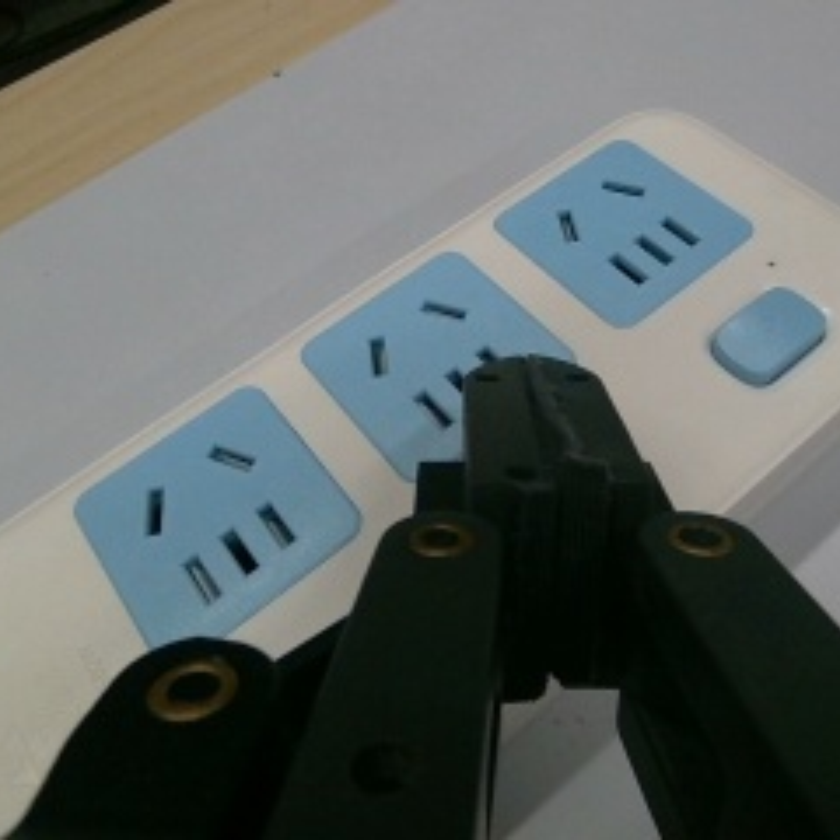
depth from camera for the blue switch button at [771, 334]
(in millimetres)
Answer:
120 mm
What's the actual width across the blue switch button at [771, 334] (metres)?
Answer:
0.012 m
